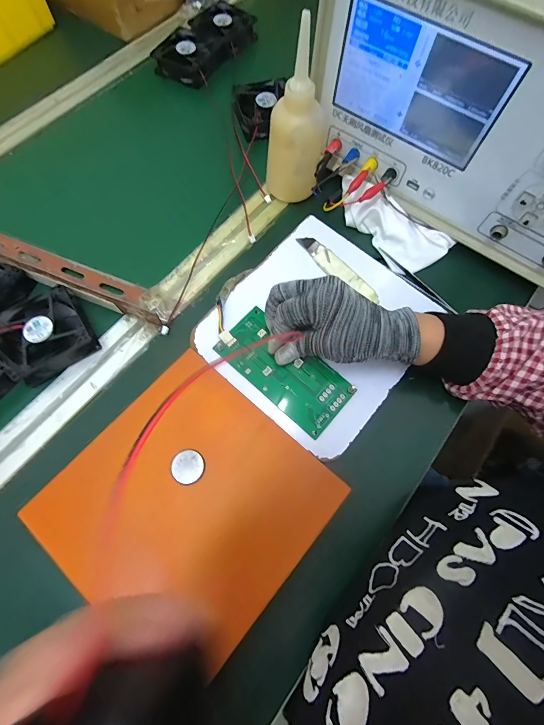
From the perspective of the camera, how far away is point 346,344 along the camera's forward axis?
0.28 m

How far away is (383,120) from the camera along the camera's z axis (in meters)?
0.34

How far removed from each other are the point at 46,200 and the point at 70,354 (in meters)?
0.28

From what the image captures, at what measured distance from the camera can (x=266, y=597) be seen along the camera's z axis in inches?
9.49

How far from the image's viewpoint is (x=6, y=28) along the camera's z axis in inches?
18.56

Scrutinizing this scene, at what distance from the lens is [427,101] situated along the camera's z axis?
0.989 ft

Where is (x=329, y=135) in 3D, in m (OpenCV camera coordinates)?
(0.069, -0.269, 0.385)

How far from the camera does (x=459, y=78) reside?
0.904 ft

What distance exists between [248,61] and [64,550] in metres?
0.70

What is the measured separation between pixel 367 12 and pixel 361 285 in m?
0.23

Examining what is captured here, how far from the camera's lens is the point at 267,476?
11.50 inches

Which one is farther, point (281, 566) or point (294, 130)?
point (294, 130)

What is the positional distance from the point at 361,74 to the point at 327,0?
0.206 feet

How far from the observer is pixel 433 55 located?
275mm

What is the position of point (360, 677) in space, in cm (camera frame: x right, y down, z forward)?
(5.3, 18.8, 19.4)

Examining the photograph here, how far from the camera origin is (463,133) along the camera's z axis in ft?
1.00

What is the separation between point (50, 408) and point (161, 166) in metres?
0.38

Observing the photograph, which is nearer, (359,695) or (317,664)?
(359,695)

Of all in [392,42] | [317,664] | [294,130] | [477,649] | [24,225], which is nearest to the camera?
[477,649]

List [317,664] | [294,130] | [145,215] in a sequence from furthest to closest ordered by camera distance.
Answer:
[145,215], [294,130], [317,664]

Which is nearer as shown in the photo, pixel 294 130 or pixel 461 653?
pixel 461 653

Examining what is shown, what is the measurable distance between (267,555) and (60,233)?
0.49 m

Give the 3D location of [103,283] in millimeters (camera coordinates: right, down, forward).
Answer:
(-191, -90, 369)
